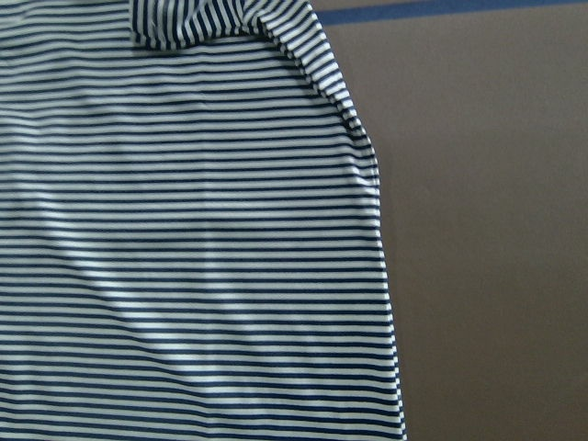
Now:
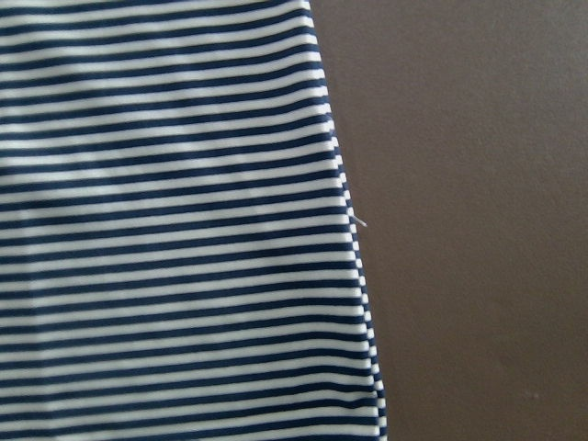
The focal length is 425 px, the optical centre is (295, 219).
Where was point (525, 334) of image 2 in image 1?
out of view
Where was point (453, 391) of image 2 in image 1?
out of view
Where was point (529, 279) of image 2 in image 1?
out of view
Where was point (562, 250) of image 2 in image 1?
out of view
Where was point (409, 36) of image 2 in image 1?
[452, 335]
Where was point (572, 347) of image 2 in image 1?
out of view
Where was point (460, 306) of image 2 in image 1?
out of view
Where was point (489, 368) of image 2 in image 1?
out of view
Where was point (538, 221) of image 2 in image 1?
out of view
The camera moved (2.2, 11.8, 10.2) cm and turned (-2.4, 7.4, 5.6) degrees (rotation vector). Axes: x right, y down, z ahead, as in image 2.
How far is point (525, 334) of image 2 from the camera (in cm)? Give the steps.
In image 1: out of view, so can't triangulate
Estimated depth ≈ 15.9 cm
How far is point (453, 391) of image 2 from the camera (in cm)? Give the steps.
In image 1: out of view, so can't triangulate
Estimated depth ≈ 15.8 cm
